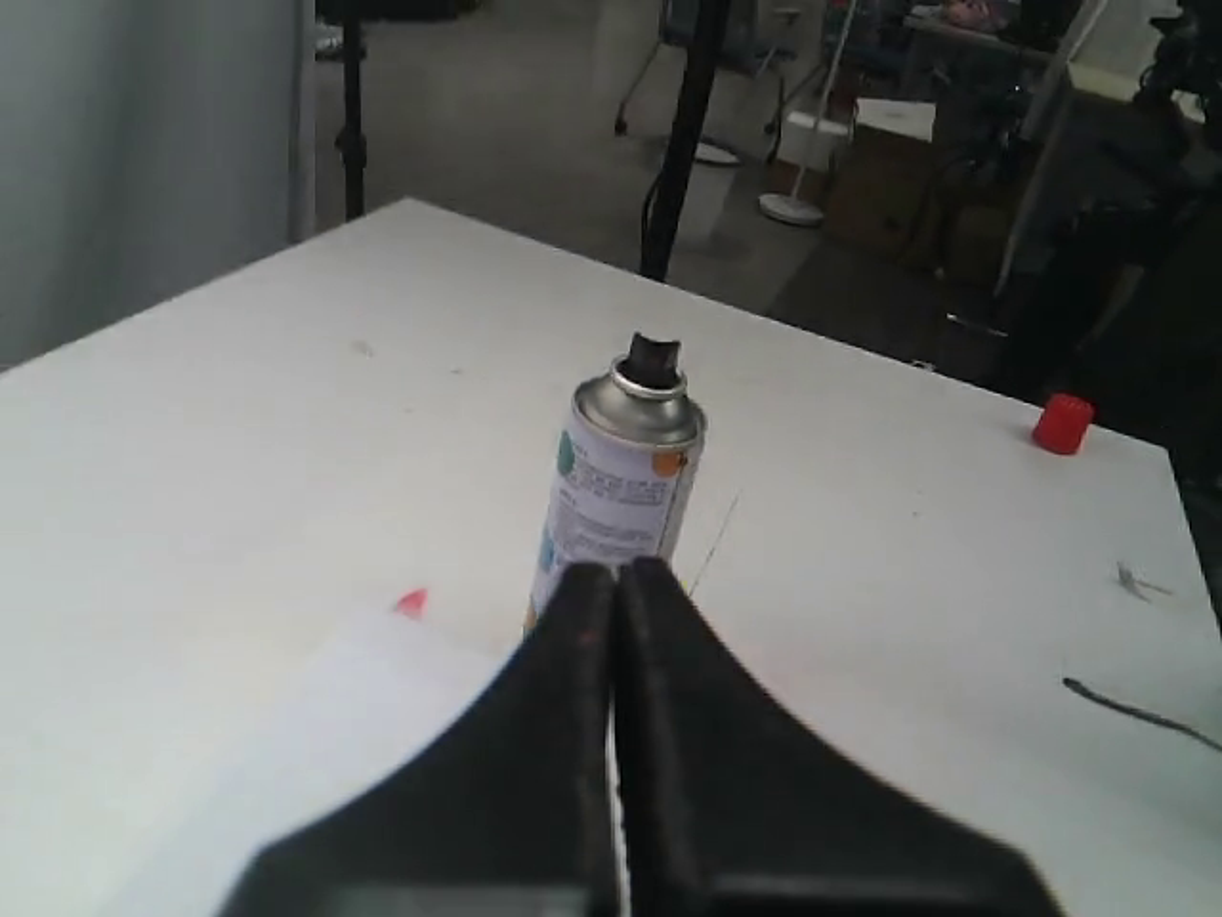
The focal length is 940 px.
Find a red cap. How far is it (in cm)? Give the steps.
Position in the image: (1064, 423)
Edges: (1050, 452), (1076, 397)
Apparent size = √((1076 - 1050)² + (452 - 397)²) = 61 px
Actual size ≈ 4.6 cm
Distance from the camera = focal length × actual size / apparent size = 940 × 4.6 / 61 = 70.9 cm
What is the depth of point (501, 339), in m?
0.734
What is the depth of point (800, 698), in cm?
46.1
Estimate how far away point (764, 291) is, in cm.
296.0
